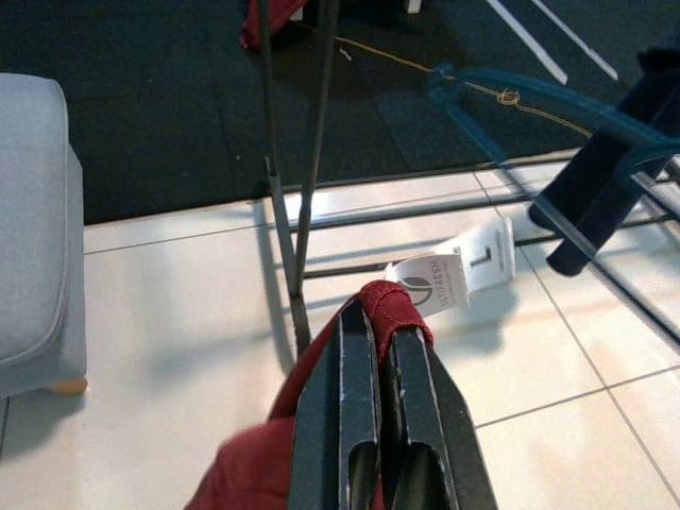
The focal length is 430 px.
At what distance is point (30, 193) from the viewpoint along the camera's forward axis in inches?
22.29

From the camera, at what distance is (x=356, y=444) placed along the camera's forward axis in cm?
6.8

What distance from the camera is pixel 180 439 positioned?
2.367 feet

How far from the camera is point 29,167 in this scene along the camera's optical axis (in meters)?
0.59

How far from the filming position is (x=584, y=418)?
0.83m

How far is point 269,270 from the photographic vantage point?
3.028ft

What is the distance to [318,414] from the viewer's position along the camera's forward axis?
0.07 meters

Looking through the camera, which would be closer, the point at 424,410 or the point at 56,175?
the point at 424,410

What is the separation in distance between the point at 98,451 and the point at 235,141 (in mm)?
774

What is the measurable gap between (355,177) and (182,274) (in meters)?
0.49

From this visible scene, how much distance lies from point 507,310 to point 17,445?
3.059 feet

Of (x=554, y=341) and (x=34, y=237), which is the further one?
(x=554, y=341)

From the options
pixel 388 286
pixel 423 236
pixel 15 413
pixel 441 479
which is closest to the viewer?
pixel 441 479

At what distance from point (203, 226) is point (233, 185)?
0.471 ft

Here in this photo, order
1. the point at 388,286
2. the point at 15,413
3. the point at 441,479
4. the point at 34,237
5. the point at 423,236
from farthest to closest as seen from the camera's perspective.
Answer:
1. the point at 423,236
2. the point at 15,413
3. the point at 34,237
4. the point at 388,286
5. the point at 441,479

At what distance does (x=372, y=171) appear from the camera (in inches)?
44.63

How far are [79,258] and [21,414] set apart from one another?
310 millimetres

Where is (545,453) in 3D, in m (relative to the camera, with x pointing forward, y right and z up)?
(0.788, 0.368, -0.367)

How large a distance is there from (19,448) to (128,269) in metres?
0.35

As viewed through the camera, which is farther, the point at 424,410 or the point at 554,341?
the point at 554,341

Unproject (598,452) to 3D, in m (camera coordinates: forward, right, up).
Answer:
(0.804, 0.474, -0.373)

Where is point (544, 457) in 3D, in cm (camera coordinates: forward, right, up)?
(78.3, 36.3, -37.3)

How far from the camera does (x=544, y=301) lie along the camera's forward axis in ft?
3.19
